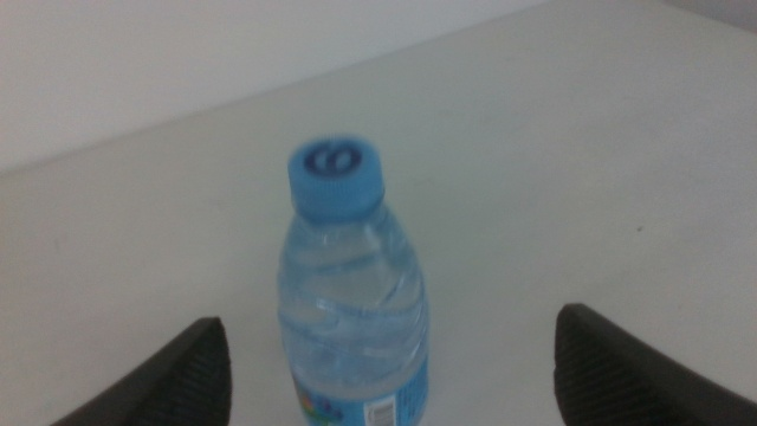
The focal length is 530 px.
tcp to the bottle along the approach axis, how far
8.5 cm.
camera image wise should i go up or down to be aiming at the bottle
Down.
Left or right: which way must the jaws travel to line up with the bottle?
Left.
